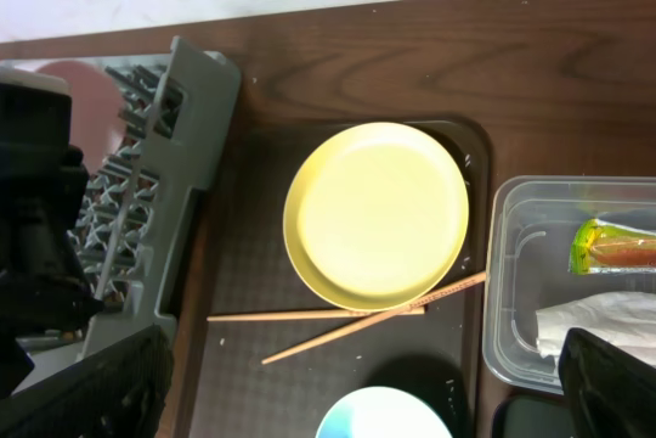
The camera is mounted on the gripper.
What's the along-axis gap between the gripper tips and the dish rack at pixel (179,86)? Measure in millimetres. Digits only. 365
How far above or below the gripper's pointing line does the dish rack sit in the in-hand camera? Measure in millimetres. 24 up
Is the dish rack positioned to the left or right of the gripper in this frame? left
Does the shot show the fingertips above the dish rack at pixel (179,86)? no
